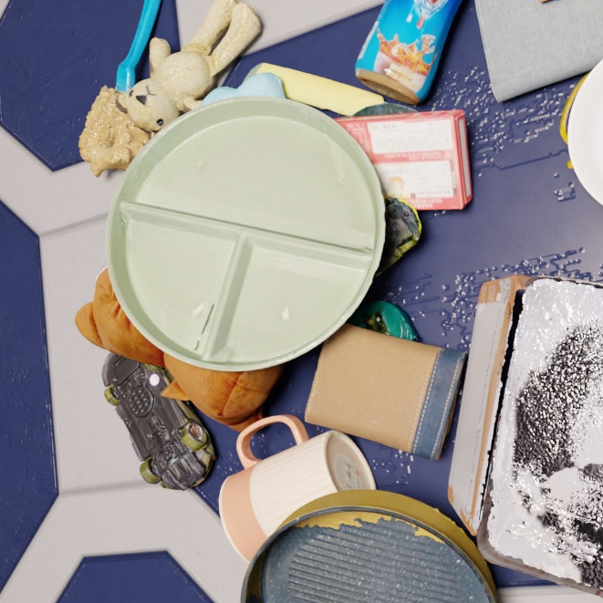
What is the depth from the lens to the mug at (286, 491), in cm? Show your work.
Opposite edges: (221, 524), (357, 446)
Real size across the view ≈ 13.1 cm
Apparent size = √((357 − 221)² + (524 − 446)²) = 157 px
Focal length ≈ 840 px
Depth = focal length × real size / apparent size = 840 × 13.1 / 157 = 70.1 cm
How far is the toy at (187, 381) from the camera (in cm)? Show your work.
Opposite edges: (83, 305), (263, 404)
Real size across the view ≈ 18.1 cm
Apparent size = √((263 − 83)² + (404 − 305)²) = 205 px
Depth = focal length × real size / apparent size = 840 × 18.1 / 205 = 74.2 cm
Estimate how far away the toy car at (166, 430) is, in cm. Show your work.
Opposite edges: (116, 354), (179, 490)
Real size across the view ≈ 14.2 cm
Apparent size = √((179 − 116)² + (490 − 354)²) = 150 px
Depth = focal length × real size / apparent size = 840 × 14.2 / 150 = 79.5 cm
